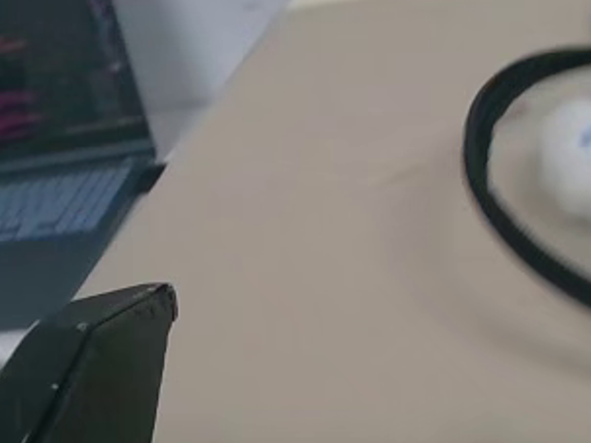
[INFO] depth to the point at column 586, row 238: 27.1 centimeters
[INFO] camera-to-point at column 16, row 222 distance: 79.9 centimeters
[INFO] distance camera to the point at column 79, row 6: 79.6 centimeters
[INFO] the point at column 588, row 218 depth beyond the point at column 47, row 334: 19.5 centimeters
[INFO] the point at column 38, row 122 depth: 86.3 centimeters
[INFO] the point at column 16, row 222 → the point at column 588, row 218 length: 65.0 centimeters
